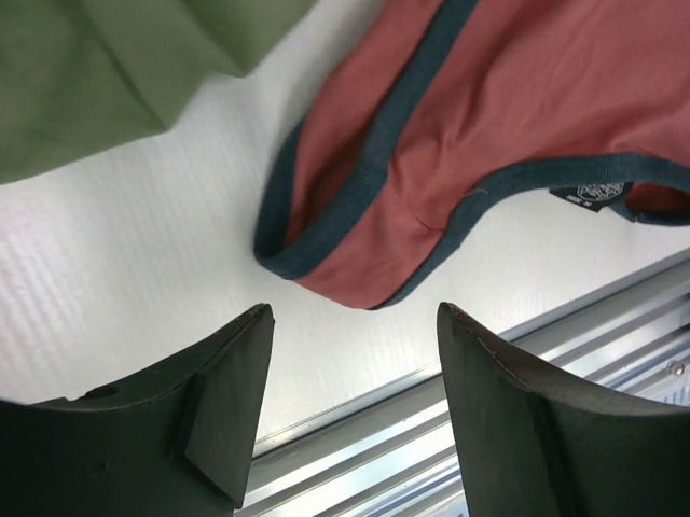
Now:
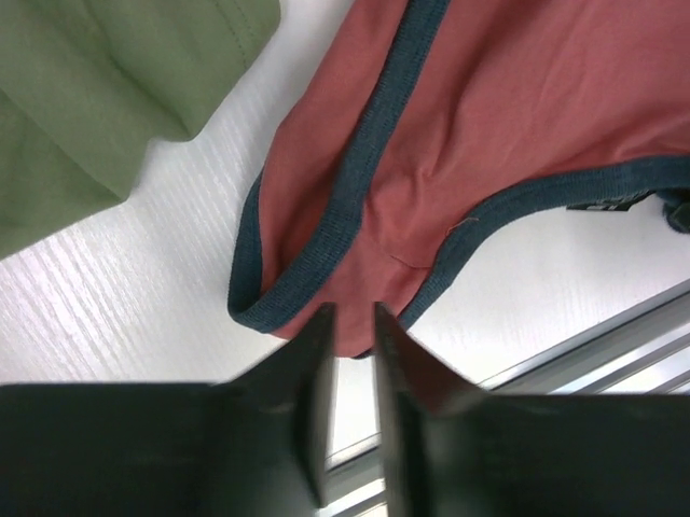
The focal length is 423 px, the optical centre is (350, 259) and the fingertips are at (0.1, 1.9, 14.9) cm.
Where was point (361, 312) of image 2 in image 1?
[380, 264]
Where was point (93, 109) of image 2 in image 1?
[166, 24]
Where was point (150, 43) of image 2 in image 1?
out of view
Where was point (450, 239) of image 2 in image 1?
[461, 206]
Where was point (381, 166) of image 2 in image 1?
[407, 129]
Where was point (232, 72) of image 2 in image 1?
[291, 15]
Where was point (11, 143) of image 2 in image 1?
[64, 55]
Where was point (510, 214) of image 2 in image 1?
[511, 189]
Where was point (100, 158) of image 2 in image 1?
[160, 81]
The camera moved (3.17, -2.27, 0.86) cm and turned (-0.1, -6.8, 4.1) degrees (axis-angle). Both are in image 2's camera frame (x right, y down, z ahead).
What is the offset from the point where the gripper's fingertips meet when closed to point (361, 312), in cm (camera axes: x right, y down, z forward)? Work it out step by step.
Match in image 1: (380, 264)
Lens distortion: small
With the camera's turn undone = (380, 264) rotated by (0.1, 6.8, -4.1) degrees = (431, 259)
Disparity in x = 431 - 361 = 70 px
Pixels from centre = 431 - 350 = 81 px
Depth = (focal length * move right - pixels from centre * move ahead) / disparity = (423 * 3.17 - 81 * 0.86) / 70 = (1340.91 - 69.66) / 70 = 1271.25 / 70 = 18.2 cm
Right of the camera = (x - centre x) * depth / focal length = (361 - 350) * 18.2 / 423 = 0.5 cm
Down from the camera = (y - centre y) * depth / focal length = (312 - 259) * 18.2 / 423 = 2.3 cm
Offset = (right, down, depth) - fingertips = (0.5, 2.3, 18.2) - (0.1, 1.9, 14.9) = (0.4, 0.4, 3.3) cm
Between the fingers? no
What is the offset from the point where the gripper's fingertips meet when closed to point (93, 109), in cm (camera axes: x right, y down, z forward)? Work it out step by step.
Match in image 1: (166, 24)
Lens distortion: small
With the camera's turn undone = (166, 24) rotated by (0.1, 6.8, -4.1) degrees = (208, 45)
Disparity in x = 208 - 93 = 115 px
Pixels from centre = 208 - 350 = -142 px
Depth = (focal length * move right - pixels from centre * move ahead) / disparity = (423 * 3.17 - (-142) * 0.86) / 115 = (1340.91 - (-122.12)) / 115 = 1463.03 / 115 = 12.7 cm
Right of the camera = (x - centre x) * depth / focal length = (93 - 350) * 12.7 / 423 = -7.7 cm
Down from the camera = (y - centre y) * depth / focal length = (109 - 259) * 12.7 / 423 = -4.5 cm
Offset = (right, down, depth) - fingertips = (-7.7, -4.5, 12.7) - (0.1, 1.9, 14.9) = (-7.8, -6.4, -2.2) cm
Between the fingers? no
